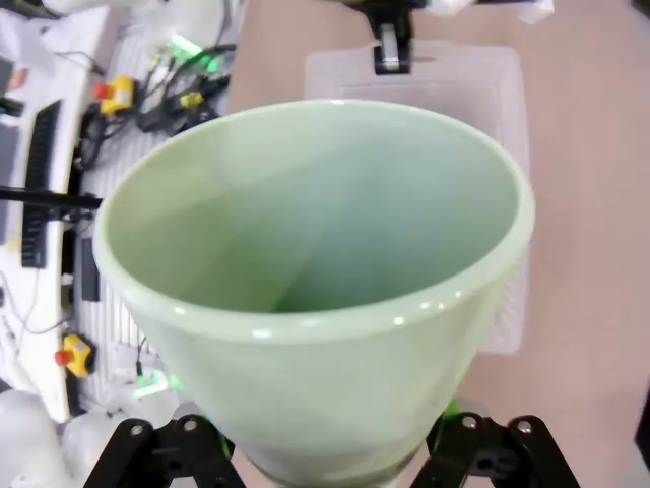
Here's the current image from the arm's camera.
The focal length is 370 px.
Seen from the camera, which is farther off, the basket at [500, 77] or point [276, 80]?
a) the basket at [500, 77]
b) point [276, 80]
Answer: b
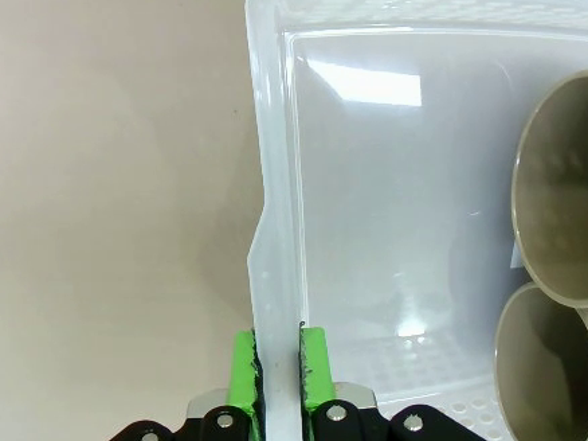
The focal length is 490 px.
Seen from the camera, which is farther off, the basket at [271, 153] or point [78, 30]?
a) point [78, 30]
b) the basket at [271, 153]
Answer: a
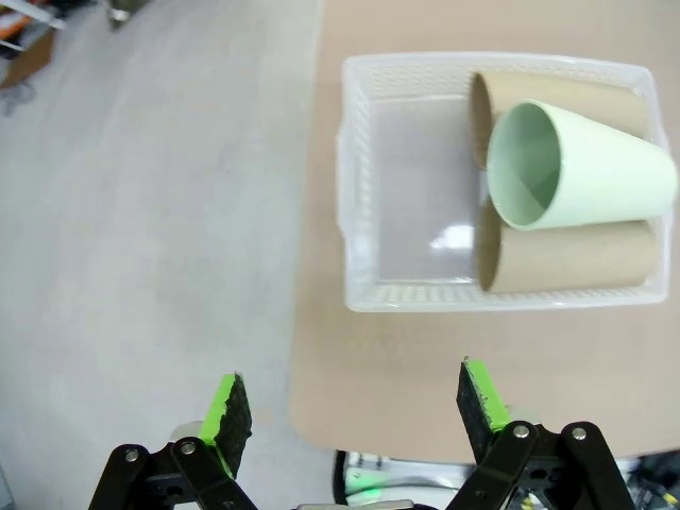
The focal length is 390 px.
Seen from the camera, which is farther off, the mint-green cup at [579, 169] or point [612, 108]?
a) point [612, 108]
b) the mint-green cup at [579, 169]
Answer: a
